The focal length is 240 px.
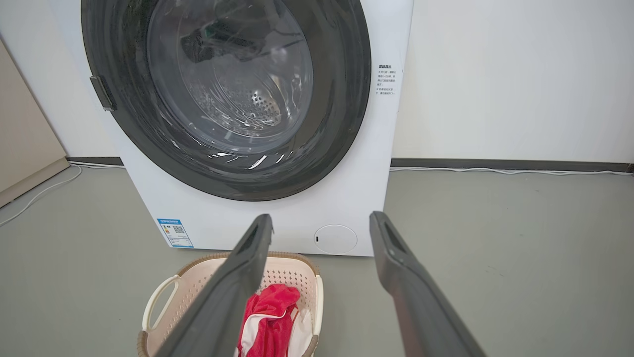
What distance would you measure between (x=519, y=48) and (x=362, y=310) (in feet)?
3.284

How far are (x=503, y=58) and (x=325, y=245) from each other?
0.894 meters

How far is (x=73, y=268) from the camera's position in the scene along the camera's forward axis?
0.720m

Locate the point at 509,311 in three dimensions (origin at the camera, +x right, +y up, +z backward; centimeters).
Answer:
(42.8, -25.0, -52.7)

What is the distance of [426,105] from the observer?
37.29 inches

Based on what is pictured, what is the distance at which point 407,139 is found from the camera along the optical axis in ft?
3.399

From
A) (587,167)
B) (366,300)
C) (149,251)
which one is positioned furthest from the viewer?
(587,167)

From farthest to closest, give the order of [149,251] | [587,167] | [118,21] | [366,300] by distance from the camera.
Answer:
[587,167], [149,251], [366,300], [118,21]

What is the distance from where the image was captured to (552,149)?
3.270ft

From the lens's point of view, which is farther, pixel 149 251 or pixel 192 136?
pixel 149 251

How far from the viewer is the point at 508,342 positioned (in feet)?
1.560

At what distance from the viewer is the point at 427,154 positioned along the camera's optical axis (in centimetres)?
106.8

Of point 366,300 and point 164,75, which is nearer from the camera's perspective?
point 164,75

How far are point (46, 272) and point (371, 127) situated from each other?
41.01 inches

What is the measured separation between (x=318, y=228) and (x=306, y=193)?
11.6cm

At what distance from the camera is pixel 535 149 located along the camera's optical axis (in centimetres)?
100.4

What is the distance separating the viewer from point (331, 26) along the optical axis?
376 millimetres

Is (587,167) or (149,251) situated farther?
(587,167)

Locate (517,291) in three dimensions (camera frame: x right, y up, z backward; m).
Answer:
(0.475, -0.219, -0.564)

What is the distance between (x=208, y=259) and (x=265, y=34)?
1.535 feet

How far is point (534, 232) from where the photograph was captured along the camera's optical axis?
2.354ft

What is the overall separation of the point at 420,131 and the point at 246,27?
2.638ft

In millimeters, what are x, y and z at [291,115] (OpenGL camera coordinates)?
(-52, 169, -497)
